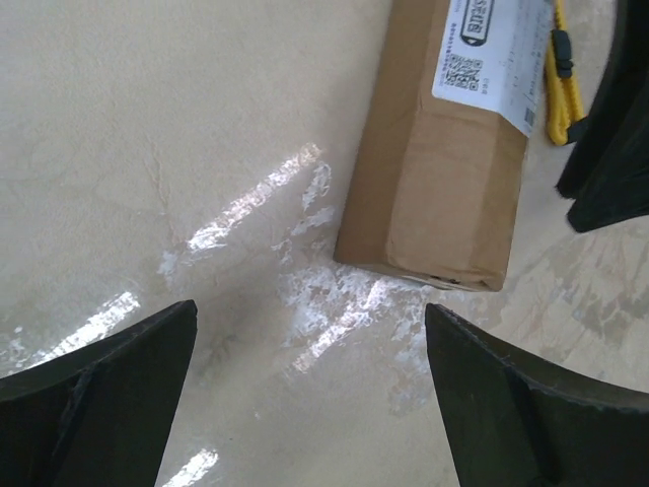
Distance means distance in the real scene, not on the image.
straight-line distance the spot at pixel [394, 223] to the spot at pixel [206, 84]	0.143 meters
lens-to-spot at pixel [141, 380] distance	0.104 meters
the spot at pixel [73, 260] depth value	0.209 meters
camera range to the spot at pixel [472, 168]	0.185 meters
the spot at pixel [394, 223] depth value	0.181 meters
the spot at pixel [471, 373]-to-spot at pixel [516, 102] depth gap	0.095 meters
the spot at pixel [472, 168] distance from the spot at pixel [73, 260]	0.210 meters
